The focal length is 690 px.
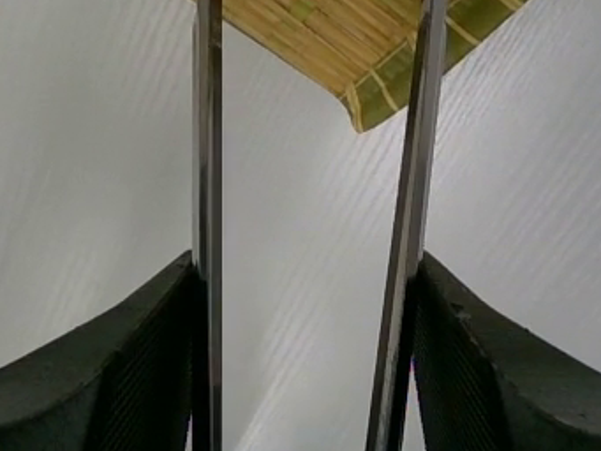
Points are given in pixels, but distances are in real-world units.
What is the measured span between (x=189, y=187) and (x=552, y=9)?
16.2 cm

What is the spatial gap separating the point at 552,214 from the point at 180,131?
0.510 feet

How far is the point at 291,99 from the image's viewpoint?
269 mm

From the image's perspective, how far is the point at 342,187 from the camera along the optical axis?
0.287 metres

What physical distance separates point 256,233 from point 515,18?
14.0 centimetres

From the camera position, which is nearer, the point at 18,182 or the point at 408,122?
the point at 408,122

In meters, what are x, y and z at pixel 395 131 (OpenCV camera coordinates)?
(0.038, -0.037, 0.270)

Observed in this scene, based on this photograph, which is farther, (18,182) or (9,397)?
(18,182)

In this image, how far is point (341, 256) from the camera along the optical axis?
305 mm

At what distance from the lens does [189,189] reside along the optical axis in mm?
299

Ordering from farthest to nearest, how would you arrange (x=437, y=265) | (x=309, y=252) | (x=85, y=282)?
(x=85, y=282), (x=309, y=252), (x=437, y=265)

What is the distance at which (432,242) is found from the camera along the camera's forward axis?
29.4 centimetres

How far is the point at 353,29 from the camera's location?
8.75 inches

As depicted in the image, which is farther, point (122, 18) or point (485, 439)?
point (122, 18)

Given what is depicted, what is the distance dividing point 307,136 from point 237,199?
4.4 cm

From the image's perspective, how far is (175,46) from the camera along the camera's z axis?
265mm

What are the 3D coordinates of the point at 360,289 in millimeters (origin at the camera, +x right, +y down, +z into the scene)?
(27, 28, 313)

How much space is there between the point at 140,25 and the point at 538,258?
18.8cm

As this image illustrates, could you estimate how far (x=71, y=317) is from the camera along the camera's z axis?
349 mm

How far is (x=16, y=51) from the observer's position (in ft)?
0.910

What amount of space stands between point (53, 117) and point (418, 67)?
0.157 metres

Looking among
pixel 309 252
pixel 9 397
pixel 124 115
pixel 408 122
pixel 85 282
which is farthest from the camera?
pixel 85 282

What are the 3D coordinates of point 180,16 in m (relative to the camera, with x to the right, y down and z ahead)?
(-0.046, -0.080, 0.259)
